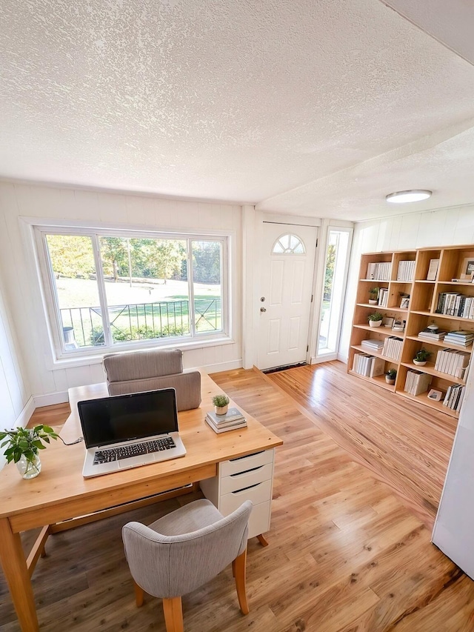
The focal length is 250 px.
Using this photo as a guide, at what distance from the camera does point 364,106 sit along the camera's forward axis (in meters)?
1.13

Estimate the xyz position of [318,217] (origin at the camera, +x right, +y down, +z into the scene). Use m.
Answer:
(1.21, -1.46, 3.65)

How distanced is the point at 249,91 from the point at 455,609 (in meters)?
2.60

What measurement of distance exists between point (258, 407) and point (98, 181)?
2.83 meters

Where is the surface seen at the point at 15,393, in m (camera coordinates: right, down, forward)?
(-2.10, 0.73, 2.34)

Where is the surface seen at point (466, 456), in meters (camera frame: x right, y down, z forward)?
(1.21, 0.74, 1.30)

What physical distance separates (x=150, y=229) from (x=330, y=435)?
2965 mm

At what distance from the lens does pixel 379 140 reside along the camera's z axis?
1448 millimetres

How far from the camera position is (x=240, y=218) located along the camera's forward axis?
332 cm

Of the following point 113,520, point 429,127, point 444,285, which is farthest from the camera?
point 444,285

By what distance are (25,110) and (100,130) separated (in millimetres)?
325

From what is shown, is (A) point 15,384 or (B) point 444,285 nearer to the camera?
(A) point 15,384

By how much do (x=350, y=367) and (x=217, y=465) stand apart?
10.3 ft

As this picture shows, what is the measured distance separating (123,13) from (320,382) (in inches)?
144

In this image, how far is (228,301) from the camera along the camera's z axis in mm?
3557

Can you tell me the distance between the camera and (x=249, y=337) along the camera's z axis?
11.9 feet

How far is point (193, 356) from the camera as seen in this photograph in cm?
344

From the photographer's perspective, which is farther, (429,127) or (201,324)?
(201,324)

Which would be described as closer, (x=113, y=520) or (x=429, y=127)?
(x=429, y=127)

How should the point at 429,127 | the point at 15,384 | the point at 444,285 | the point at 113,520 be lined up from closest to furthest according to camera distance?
the point at 429,127 → the point at 113,520 → the point at 15,384 → the point at 444,285

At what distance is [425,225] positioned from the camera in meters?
3.03

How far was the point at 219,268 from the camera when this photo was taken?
11.4 feet

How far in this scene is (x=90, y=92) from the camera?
1075mm
